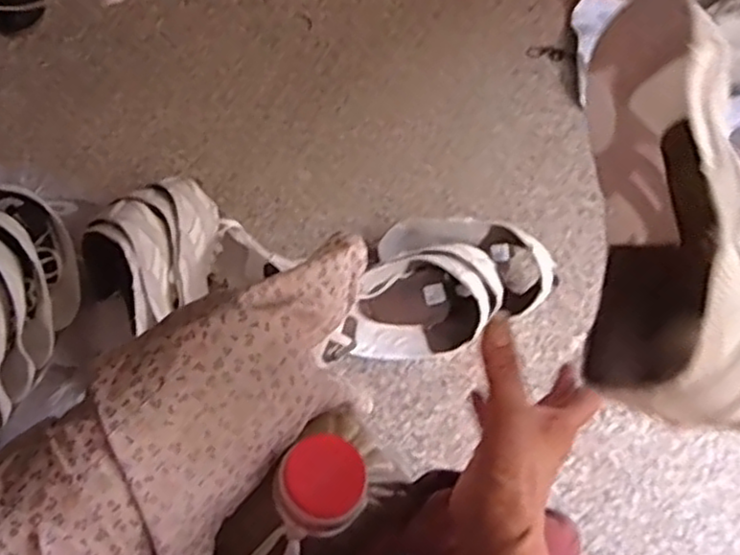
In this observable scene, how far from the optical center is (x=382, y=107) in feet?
4.165

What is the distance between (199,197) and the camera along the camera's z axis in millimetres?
963

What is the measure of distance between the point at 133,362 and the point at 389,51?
1023mm

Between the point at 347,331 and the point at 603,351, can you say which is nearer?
the point at 603,351

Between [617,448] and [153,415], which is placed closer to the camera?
[153,415]

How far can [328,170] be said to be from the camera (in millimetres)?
1180

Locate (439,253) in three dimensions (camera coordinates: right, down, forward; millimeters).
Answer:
(87, -31, 975)

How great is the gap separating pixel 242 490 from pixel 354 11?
3.679ft

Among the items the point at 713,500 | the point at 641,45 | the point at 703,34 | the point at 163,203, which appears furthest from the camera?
the point at 713,500

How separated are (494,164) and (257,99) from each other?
1.393 feet

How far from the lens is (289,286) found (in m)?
0.525

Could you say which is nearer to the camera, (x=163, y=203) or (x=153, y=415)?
(x=153, y=415)

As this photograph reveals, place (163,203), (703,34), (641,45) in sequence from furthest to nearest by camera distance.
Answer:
(163,203), (641,45), (703,34)

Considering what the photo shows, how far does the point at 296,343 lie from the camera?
0.500 metres

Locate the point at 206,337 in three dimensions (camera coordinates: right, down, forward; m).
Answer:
(-0.115, 0.042, 0.471)

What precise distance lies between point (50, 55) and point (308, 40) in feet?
1.533

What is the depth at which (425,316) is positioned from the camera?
3.377 ft

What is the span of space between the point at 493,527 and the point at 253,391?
6.83 inches

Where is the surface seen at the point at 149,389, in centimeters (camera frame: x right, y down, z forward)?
(-14.9, 7.5, 44.8)

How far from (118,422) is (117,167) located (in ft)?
2.480

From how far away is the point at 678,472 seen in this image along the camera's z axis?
1011 millimetres

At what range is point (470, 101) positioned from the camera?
1.326m

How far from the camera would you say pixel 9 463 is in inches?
16.98
